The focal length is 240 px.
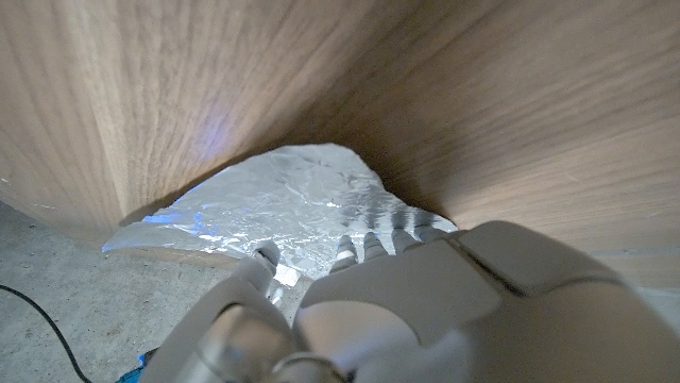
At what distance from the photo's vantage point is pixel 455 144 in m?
0.10

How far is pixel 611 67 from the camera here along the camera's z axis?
63 millimetres

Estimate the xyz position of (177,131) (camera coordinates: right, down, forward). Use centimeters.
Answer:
(-7.3, -2.8, 11.0)

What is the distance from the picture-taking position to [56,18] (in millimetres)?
68

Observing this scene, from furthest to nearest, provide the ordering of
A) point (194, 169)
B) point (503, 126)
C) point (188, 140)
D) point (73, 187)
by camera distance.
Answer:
point (73, 187) → point (194, 169) → point (188, 140) → point (503, 126)

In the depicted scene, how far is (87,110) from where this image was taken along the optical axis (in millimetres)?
104

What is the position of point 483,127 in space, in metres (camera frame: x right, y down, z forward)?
(0.054, -0.023, 0.086)

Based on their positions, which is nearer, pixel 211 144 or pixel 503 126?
pixel 503 126

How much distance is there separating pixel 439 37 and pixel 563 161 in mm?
79

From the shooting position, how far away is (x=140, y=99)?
0.309ft

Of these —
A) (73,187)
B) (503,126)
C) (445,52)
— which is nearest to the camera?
(445,52)

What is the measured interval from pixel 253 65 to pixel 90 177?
18.8 cm

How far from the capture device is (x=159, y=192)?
0.18 metres

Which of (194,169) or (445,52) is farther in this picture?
(194,169)

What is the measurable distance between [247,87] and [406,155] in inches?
2.72

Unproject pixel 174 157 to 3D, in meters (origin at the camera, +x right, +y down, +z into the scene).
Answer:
(-0.090, -0.021, 0.133)

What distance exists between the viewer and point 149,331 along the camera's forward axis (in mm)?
926

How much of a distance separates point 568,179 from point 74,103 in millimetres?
219

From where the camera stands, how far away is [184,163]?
0.14 meters

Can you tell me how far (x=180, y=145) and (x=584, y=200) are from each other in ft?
0.68

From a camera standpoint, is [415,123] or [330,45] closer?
[330,45]

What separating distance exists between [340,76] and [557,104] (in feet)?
0.23

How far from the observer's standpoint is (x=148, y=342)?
91.2 centimetres
